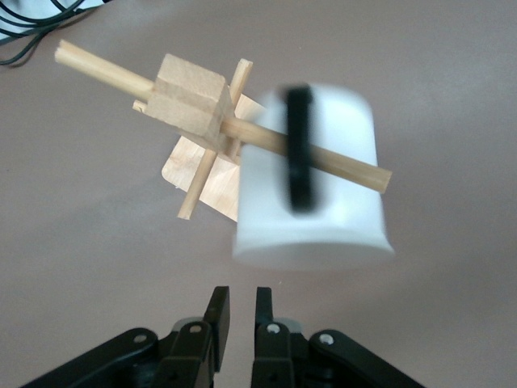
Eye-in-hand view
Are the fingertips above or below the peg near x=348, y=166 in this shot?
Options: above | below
below
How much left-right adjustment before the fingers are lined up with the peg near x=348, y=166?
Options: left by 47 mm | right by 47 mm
right by 47 mm
